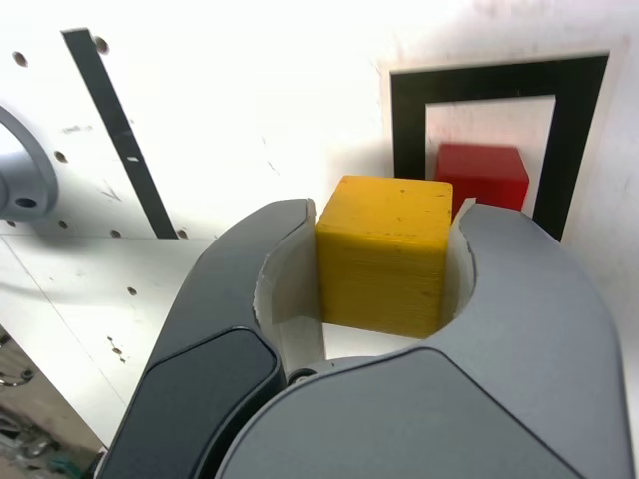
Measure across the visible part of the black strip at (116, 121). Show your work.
True size ≈ 14.8 cm
Endpoints: (74, 30), (170, 237)
Size in pixels = √((170 − 74)² + (237 − 30)²) = 228 px
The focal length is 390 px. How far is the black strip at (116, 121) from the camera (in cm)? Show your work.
Distance = focal length × true size ÷ size in pixels = 390 × 14.8 ÷ 228 = 25.3 cm
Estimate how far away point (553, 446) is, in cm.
4.9
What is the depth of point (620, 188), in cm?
20.6
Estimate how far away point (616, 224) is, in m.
0.22
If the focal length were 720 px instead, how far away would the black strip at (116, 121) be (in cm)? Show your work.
Distance = focal length × true size ÷ size in pixels = 720 × 14.8 ÷ 228 = 46.7 cm
